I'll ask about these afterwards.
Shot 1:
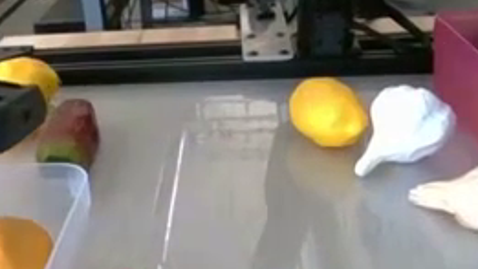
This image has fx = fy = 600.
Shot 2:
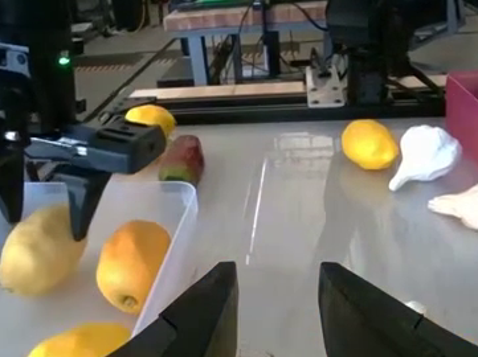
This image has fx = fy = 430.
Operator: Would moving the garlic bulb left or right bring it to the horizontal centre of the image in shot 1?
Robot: left
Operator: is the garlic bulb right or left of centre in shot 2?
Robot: right
